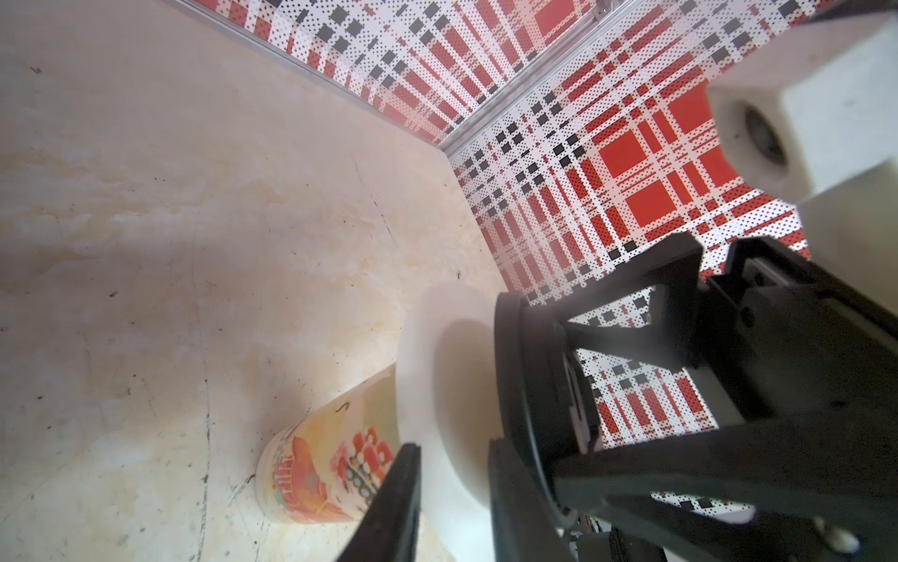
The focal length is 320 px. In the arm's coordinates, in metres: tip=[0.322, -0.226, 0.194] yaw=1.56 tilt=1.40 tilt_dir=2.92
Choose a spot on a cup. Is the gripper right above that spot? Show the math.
Cup: at (335, 462)
Going straight down, the gripper lands at: (202, 545)
Gap right in the picture ≈ 0.012 m
Gap up in the picture ≈ 0.021 m
Picture right, in the arm's axes = (cos(yaw), sin(yaw)) = (cos(1.56), sin(1.56)) = (0.011, 1.000)
Picture up, in the arm's axes = (-sin(yaw), cos(yaw)) = (-1.000, 0.011)
Move = gap right · picture right + gap up · picture up = 0.012 · (0.011, 1.000) + 0.021 · (-1.000, 0.011) = (-0.021, 0.012) m
New position = tip + move = (0.322, -0.226) + (-0.021, 0.012) = (0.301, -0.214) m
Distance to move = √((-0.021)² + 0.012²) = 0.024 m
Lined up (within 0.02 m)? 0.024 ≥ 0.02, so no
